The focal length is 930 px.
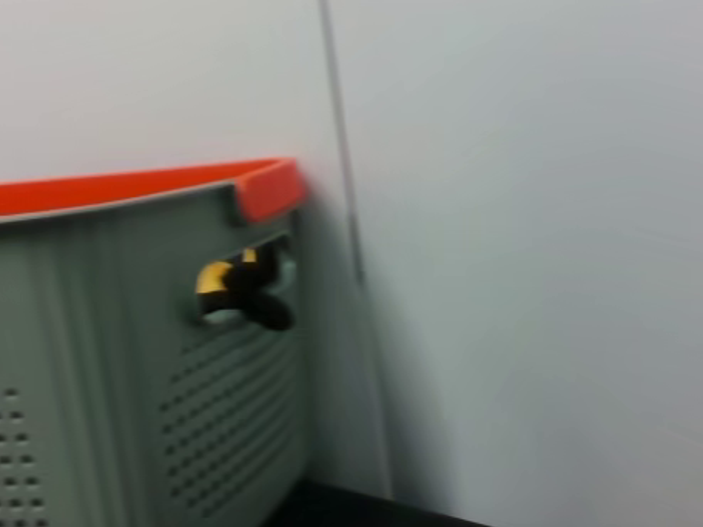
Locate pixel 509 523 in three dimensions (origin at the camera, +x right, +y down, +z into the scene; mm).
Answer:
(97, 160, 572)

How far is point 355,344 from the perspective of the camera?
0.60 m

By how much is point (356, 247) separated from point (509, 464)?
0.532 feet

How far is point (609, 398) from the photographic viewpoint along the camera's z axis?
0.51m

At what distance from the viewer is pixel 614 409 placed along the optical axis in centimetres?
51.1

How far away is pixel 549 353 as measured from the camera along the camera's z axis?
0.53 m

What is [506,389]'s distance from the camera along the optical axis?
0.55m

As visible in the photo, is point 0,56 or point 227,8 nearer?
point 227,8

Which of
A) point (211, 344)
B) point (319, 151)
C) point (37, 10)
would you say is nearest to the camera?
point (211, 344)

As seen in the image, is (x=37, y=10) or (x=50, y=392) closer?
(x=50, y=392)

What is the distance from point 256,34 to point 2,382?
29.0 cm

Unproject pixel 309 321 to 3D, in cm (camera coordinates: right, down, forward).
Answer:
(-2.8, 3.8, 61.2)

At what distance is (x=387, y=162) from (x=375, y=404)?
16.0cm

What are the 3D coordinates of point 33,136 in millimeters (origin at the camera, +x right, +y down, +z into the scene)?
(-249, -99, 740)

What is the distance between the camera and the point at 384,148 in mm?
557

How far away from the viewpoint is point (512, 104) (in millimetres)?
505

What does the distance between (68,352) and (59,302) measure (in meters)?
0.02

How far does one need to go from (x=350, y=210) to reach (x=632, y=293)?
0.592 feet

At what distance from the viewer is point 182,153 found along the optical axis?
2.139 ft

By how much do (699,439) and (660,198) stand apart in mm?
129

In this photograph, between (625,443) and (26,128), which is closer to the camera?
(625,443)

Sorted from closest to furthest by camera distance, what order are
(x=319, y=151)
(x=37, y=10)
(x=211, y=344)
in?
(x=211, y=344) → (x=319, y=151) → (x=37, y=10)

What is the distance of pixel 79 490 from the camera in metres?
0.41
